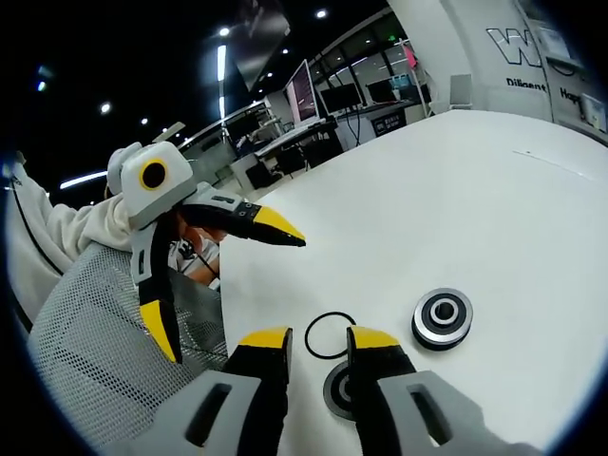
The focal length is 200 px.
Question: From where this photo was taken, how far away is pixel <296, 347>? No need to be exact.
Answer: Around 15 centimetres.

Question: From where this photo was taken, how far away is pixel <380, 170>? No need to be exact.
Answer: Around 37 centimetres.

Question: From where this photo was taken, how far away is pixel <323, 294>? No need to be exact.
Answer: Around 18 centimetres.

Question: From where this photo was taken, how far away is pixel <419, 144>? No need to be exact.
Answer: Around 41 centimetres.

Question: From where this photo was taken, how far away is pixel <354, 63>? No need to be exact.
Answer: Around 285 centimetres.

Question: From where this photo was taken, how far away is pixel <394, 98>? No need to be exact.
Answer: Around 207 centimetres.

